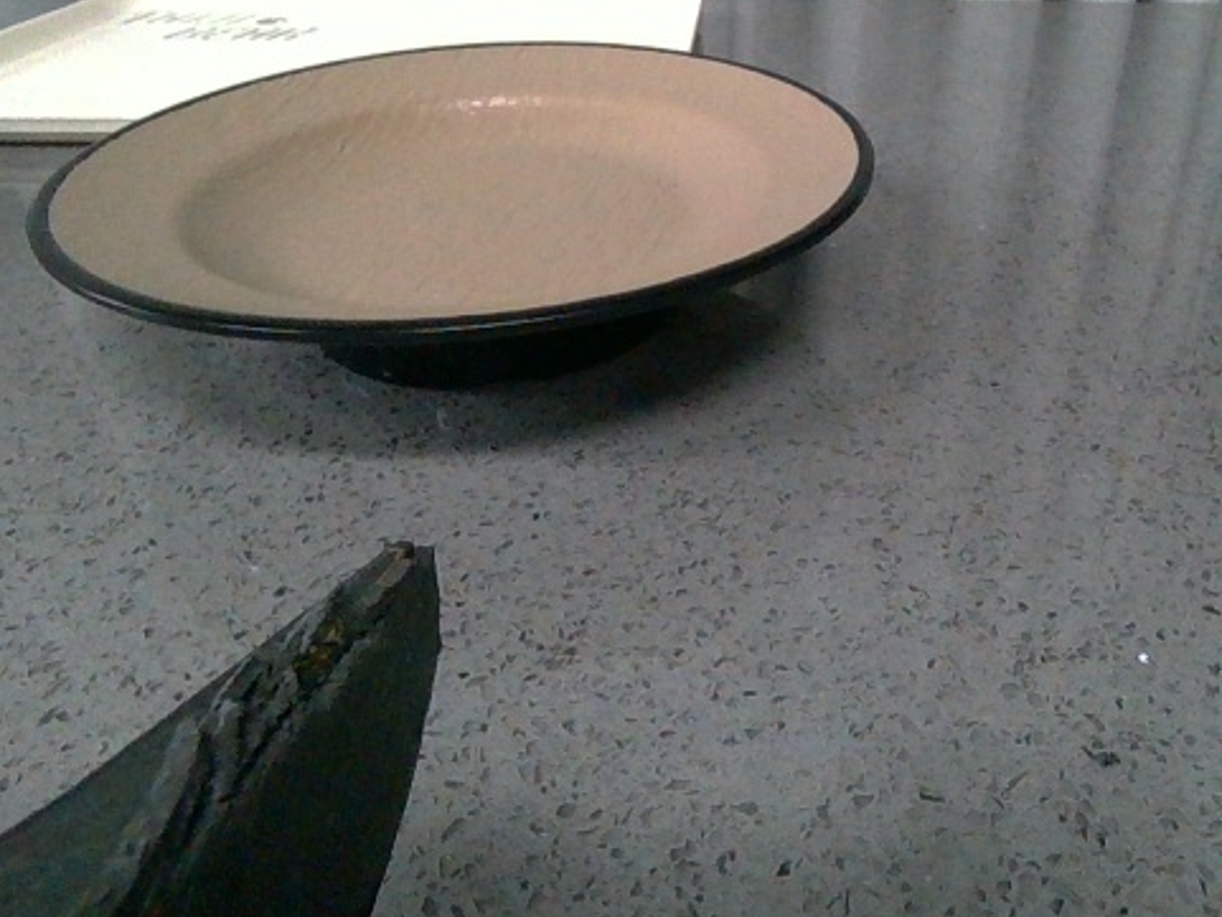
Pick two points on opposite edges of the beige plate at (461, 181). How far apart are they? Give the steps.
Actual size ≈ 19.6 cm
Opposite edges: (32, 242), (863, 193)
Size in the image = sqrt((863 - 32)^2 + (242 - 193)^2) = 832 px
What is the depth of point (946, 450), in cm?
24.4
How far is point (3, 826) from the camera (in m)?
0.158
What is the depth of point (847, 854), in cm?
15.4
